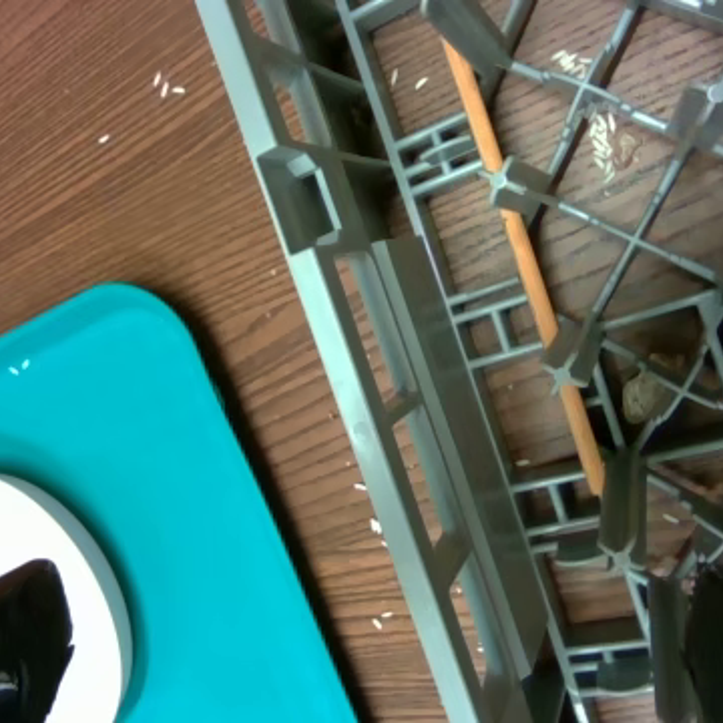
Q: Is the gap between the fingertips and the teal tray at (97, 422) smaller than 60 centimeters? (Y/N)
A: Y
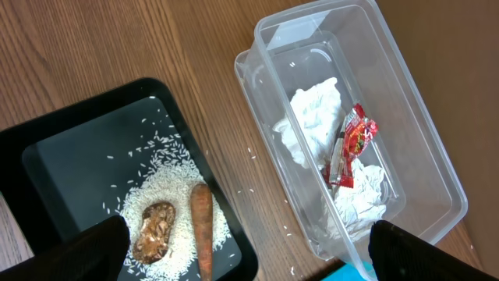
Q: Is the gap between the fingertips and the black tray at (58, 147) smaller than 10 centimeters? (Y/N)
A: N
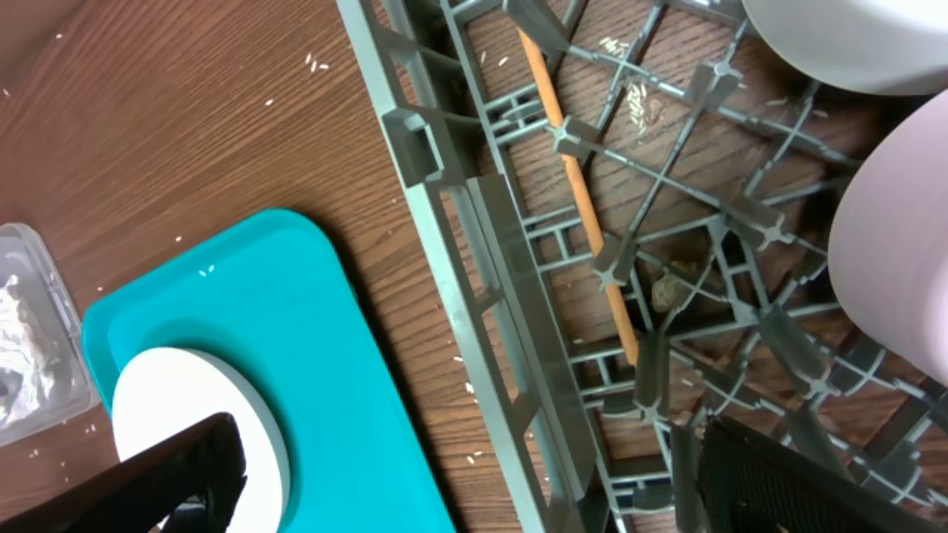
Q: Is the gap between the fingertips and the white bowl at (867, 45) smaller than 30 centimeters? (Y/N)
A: Y
